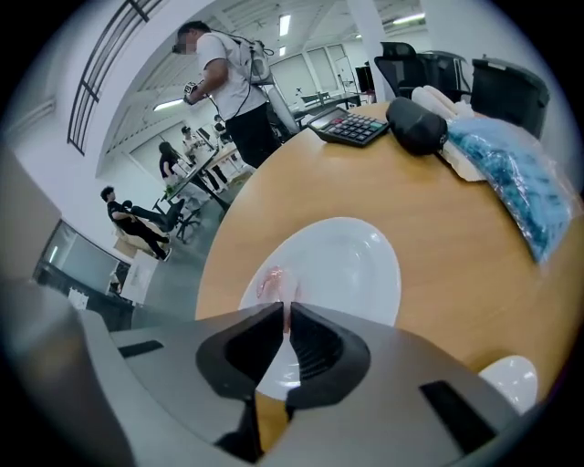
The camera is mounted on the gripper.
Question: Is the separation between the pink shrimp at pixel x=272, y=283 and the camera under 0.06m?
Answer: No

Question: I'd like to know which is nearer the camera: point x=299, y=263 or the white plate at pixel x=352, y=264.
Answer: Looking at point x=299, y=263 and the white plate at pixel x=352, y=264, what sits nearer the lens is the white plate at pixel x=352, y=264.

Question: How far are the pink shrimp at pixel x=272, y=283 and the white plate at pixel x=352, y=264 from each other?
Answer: A string stretched from the pink shrimp at pixel x=272, y=283 to the white plate at pixel x=352, y=264 would measure 79mm.

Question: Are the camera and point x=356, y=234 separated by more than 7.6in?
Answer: No

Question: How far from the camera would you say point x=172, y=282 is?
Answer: From the lens, point x=172, y=282 is about 1637mm away.

